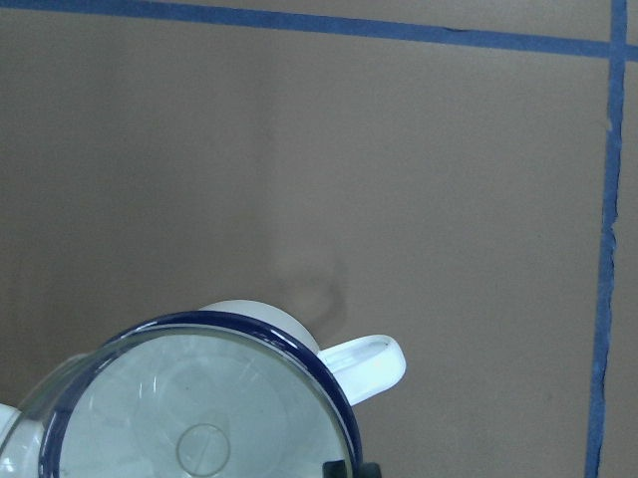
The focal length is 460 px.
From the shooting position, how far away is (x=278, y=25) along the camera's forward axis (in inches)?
10.43

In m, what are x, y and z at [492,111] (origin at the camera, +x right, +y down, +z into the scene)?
(0.101, -0.076, 0.269)

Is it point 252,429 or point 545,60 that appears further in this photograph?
point 545,60

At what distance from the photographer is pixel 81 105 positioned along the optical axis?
0.856 ft

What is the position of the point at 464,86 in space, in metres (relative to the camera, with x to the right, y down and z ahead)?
(0.084, -0.090, 0.269)

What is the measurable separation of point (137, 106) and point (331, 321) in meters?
0.165

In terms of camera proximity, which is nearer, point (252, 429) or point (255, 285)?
point (252, 429)

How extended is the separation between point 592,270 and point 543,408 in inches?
3.39

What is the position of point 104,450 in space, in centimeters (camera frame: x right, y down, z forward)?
(-8.5, 8.3, 18.2)

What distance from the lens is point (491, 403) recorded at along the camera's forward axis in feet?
0.881

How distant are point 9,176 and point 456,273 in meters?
0.259

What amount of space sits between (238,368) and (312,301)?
90 millimetres

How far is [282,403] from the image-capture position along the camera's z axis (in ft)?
0.589

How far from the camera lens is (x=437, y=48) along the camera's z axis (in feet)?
0.880

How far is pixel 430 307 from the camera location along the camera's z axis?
0.267 m

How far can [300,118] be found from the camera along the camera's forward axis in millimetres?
265

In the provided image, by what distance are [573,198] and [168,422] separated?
0.246m

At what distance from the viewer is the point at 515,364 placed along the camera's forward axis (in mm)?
269

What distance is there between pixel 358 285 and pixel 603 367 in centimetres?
15.3

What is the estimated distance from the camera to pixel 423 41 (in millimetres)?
268
